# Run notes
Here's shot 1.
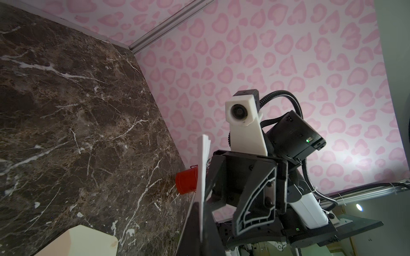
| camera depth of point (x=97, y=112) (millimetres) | 383 |
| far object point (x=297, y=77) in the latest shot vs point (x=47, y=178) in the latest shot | point (x=297, y=77) in the latest shot |
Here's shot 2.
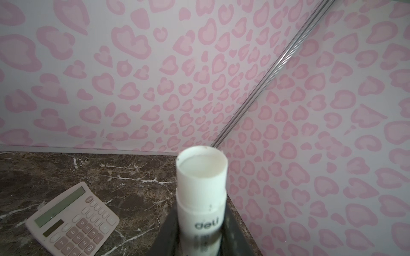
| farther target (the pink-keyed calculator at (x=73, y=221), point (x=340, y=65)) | point (x=340, y=65) |
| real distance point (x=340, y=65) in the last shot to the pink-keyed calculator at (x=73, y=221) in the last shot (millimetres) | 969 |
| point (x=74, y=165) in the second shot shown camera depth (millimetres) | 439 |
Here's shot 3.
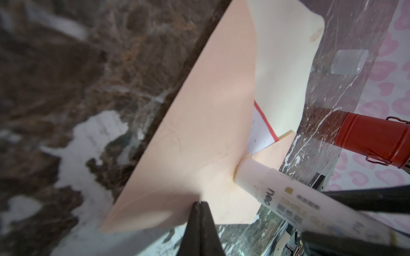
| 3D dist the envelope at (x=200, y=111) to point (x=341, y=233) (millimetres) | 89 |
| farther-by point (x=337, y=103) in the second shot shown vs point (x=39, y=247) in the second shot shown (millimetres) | 259 |
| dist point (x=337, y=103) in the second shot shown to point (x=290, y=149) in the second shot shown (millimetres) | 236 |
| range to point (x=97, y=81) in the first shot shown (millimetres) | 419 |
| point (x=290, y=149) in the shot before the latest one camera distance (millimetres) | 638 |
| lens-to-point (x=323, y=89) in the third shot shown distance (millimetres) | 186 |
